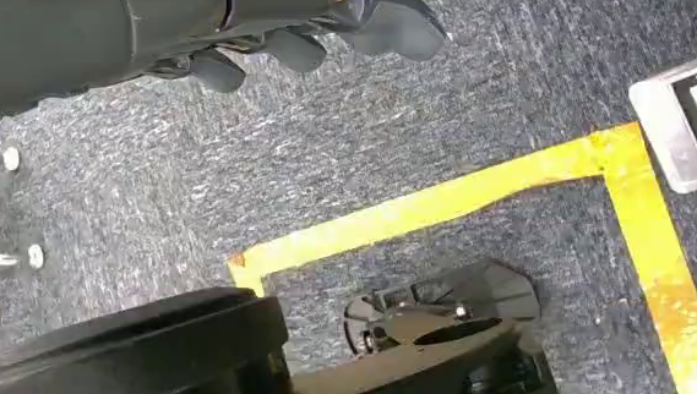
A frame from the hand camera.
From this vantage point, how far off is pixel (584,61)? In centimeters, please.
approx. 56cm
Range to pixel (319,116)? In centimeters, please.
approx. 68cm
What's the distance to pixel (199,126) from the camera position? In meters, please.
approx. 0.77m
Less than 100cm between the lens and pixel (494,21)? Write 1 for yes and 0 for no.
1
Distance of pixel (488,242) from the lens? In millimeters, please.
approx. 603mm
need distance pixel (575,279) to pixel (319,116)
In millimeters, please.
approx. 351mm
